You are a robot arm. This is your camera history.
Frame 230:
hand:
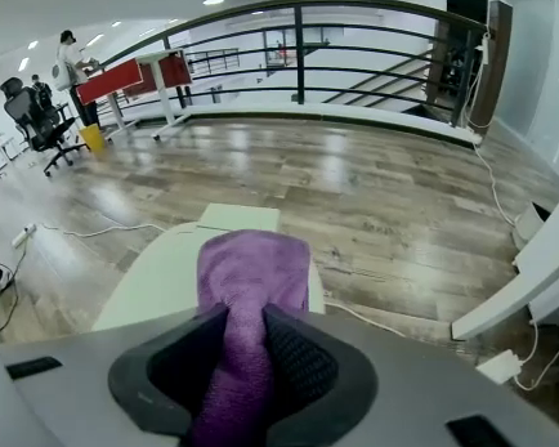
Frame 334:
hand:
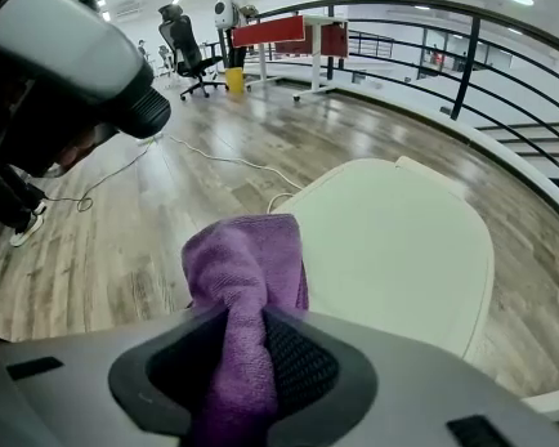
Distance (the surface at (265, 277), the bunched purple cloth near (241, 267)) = 17 mm
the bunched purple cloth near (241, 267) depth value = 118 mm
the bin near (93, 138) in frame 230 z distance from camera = 1452 mm
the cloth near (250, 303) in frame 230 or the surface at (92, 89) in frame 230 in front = the cloth near (250, 303) in frame 230
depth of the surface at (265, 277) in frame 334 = 123 mm
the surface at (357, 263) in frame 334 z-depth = 146 mm
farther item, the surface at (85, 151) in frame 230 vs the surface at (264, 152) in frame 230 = the surface at (85, 151) in frame 230
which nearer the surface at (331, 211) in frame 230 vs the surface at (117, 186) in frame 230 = the surface at (331, 211) in frame 230
